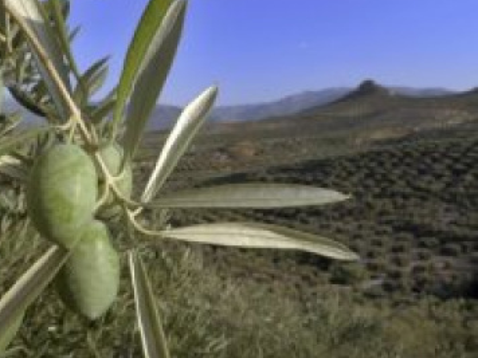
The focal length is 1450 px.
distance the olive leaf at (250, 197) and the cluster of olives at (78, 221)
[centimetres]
5.5 cm.
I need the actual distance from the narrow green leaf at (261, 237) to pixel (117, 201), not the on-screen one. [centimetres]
4.3 cm.
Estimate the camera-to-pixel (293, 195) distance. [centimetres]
35.7 cm.
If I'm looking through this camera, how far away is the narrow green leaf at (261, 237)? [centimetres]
36.2 cm.
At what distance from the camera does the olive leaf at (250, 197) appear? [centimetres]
35.7 cm.
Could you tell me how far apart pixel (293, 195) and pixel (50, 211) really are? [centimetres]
7.1 cm.
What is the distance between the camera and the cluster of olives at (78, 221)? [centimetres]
31.9 cm.
